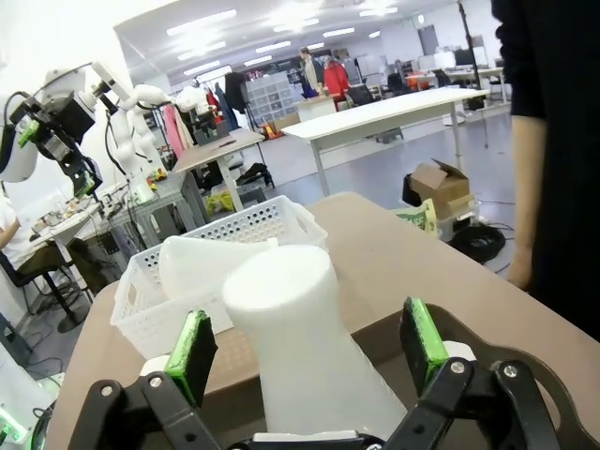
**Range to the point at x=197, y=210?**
The camera is 264.3cm from the point at x=197, y=210.

